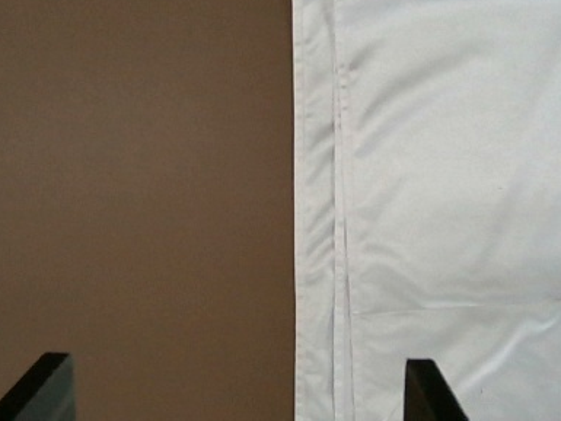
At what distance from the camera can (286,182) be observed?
1.952 feet

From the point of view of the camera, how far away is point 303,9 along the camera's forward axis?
0.576 meters

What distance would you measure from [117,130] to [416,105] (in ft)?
1.038

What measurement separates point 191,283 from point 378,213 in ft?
0.691

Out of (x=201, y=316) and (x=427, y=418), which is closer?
(x=427, y=418)

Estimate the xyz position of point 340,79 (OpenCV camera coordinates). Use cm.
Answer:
(6.2, -13.7, 58.1)

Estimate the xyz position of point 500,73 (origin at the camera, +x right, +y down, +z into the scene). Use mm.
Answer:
(227, -142, 575)

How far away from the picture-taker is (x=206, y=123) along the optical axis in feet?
1.947

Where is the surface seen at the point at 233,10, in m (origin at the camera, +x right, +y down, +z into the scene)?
(-0.049, -0.211, 0.582)

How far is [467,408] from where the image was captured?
1.988 ft

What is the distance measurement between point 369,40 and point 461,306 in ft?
0.963

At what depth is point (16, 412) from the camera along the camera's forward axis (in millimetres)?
121

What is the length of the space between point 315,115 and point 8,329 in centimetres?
40.6

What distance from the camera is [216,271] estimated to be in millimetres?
606

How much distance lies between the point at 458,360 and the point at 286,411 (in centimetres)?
18.9

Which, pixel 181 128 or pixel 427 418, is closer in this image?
pixel 427 418

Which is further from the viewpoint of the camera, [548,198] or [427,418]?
[548,198]

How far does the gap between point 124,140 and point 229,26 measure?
0.165 m

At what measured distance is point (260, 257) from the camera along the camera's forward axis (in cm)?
60.3

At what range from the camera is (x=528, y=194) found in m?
0.585

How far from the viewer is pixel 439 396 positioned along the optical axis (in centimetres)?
13.0
